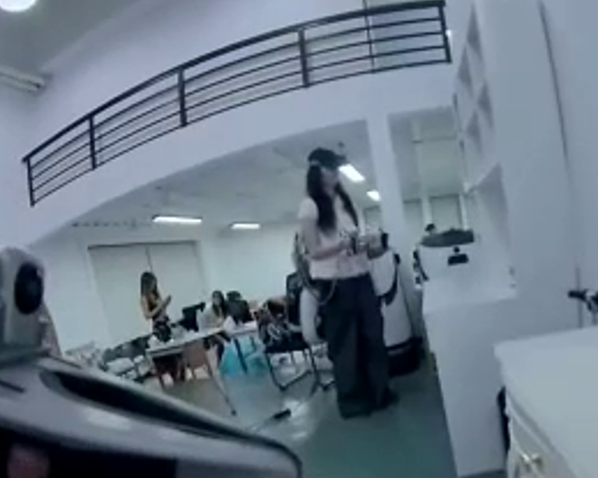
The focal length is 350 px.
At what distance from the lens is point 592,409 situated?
0.264 metres

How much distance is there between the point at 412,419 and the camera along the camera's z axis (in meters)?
1.822

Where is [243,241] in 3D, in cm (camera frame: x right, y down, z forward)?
(-73.6, 2.4, 501.3)

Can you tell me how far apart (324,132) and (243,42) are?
1.348 m

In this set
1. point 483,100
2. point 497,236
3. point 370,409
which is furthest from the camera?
point 370,409

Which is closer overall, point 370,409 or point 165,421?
point 165,421

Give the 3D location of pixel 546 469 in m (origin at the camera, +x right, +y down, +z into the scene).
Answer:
(0.301, 0.300, 0.305)

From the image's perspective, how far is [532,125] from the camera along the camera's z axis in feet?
3.429

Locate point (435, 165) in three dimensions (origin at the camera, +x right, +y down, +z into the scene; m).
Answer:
(1.695, -1.032, 4.416)

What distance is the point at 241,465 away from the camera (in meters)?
0.095

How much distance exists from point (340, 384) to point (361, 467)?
67.0 cm

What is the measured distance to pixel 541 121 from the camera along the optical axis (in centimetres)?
103.3

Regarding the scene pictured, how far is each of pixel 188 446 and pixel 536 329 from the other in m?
1.297

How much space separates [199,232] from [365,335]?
347.8 centimetres

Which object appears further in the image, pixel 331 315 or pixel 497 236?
pixel 331 315

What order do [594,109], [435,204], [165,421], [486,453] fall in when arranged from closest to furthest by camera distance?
[165,421] → [594,109] → [486,453] → [435,204]

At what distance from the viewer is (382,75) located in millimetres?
3495

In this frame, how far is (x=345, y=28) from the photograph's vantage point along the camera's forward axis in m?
3.678

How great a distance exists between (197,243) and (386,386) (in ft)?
12.259

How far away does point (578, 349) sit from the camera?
443 millimetres

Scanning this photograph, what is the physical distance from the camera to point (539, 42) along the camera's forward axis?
1039mm

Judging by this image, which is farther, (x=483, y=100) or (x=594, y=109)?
(x=483, y=100)

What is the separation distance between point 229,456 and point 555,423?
367 millimetres
